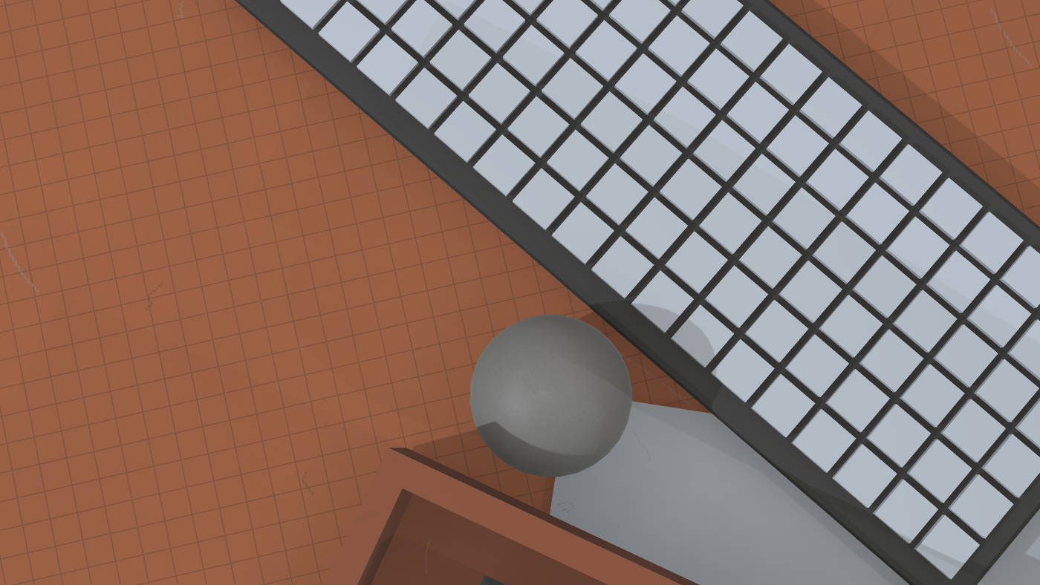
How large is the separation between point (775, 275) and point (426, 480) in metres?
0.15

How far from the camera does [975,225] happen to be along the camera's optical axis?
0.52 meters

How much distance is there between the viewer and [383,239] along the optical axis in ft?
1.77

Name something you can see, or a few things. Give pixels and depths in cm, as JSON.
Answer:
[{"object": "ball", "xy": [550, 396], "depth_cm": 47.4}]

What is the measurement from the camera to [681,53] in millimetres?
528

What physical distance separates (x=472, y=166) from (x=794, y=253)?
121 mm

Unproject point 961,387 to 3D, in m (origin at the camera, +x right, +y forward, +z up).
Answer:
(0.159, 0.518, -0.034)

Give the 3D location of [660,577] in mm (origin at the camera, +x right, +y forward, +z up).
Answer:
(44, 450, -89)

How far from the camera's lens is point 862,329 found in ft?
1.70

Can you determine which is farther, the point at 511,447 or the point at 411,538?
the point at 411,538

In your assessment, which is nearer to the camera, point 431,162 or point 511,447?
point 511,447

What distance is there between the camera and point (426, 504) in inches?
20.62

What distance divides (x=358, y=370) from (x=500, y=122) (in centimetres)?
10.6

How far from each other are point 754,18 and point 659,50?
37 millimetres

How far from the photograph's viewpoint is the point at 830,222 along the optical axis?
52.4 centimetres

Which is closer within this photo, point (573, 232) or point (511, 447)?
point (511, 447)

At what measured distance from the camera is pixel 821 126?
525 millimetres

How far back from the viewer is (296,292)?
538 mm
